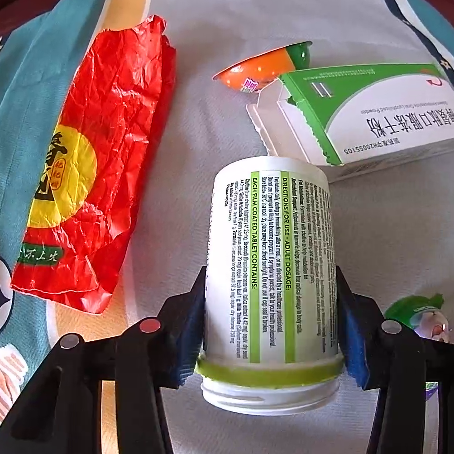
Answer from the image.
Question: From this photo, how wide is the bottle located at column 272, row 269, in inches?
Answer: 1.7 in

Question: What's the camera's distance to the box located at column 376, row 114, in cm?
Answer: 14.8 cm

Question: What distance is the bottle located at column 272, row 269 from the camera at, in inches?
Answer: 3.3 in

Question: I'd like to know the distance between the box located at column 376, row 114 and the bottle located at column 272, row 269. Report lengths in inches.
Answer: 4.5 in

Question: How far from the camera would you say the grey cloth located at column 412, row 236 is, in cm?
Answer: 15.6 cm

